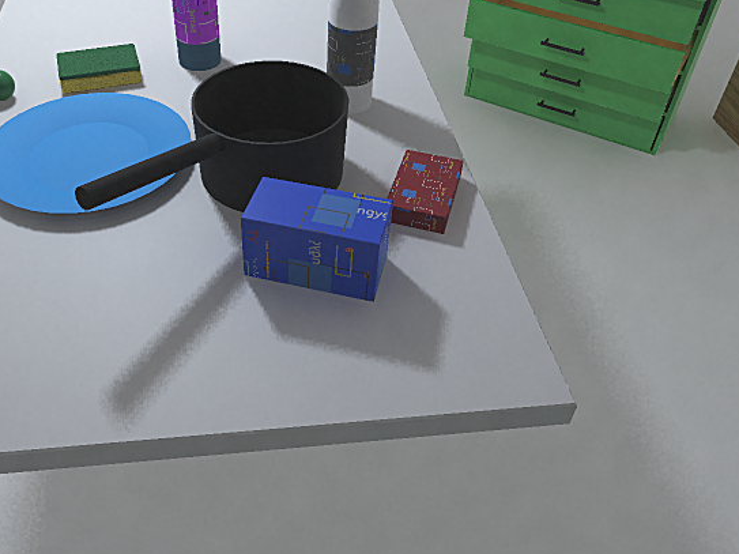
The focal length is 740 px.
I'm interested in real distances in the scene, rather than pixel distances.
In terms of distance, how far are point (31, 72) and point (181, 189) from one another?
0.35m

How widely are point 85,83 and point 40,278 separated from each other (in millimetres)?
354

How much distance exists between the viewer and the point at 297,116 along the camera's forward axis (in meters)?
0.88

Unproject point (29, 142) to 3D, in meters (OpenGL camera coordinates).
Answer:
(-0.407, 0.161, -0.844)

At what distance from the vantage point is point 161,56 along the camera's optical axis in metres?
1.02

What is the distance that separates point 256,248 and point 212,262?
0.07 metres

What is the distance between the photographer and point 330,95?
2.742 ft

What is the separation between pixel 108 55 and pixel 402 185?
46.9 cm

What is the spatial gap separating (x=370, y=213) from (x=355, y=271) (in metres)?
0.06

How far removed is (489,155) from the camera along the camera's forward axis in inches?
96.20

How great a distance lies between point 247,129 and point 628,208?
1678 mm

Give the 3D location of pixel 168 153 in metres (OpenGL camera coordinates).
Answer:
(-0.190, 0.117, -0.680)

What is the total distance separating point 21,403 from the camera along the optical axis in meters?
0.60

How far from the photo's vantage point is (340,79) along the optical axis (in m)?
0.91

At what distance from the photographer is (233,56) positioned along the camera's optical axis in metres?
1.03

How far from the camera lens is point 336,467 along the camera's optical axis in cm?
159.2

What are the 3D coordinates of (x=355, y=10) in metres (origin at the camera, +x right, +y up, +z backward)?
(-0.015, 0.309, -0.844)

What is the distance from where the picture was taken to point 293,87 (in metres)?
0.86
